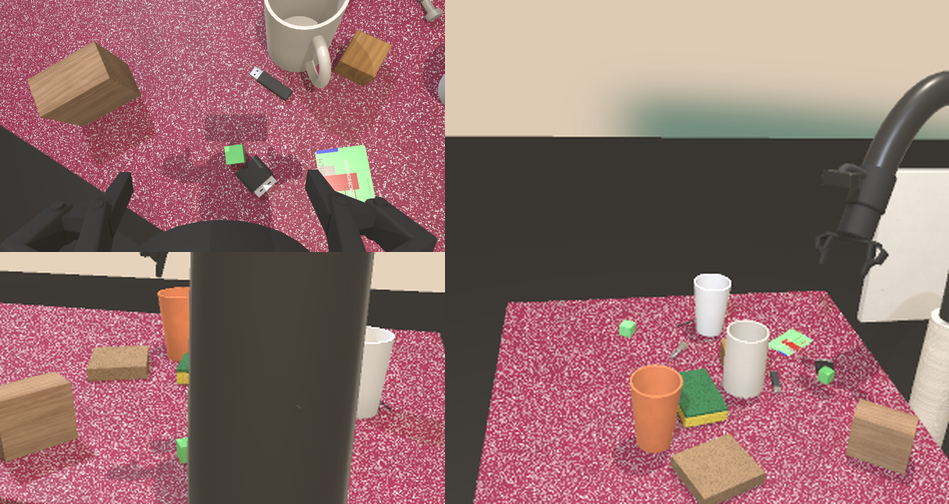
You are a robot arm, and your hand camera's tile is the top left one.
Input: Report the depth value at the card at 347,171. Reply in plain English.
Output: Maybe 12.8 in.
Input: Quick one: depth of the cube at 362,58? Reply in plain English.
Output: Roughly 11.9 in from the viewpoint.
Input: Distance from camera: which is greater, the mug at 300,40 or the block at 235,154? Reply in plain English.
Output: The more distant is the block.
Input: closer one? pixel 23,187 / the plug at 256,176
Reply in plain English.
Output: The nearer one is the plug at 256,176.
Input: Work out how far pixel 147,165 is from the camera's viewpoint. Reply in plain English.
Output: Its depth is about 14.5 in.
Input: Tell me the distance between the camera and pixel 441,93. Reply in plain English.
Output: I'd say 12.3 in.
Input: camera to pixel 220,100 distance pls
Reply in plain English.
Output: 14.3 in, roughly.
Input: Based on this photo, what's the distance between the mug at 300,40 and pixel 23,187? Reply in plain English.
Output: 57.4 in or so.
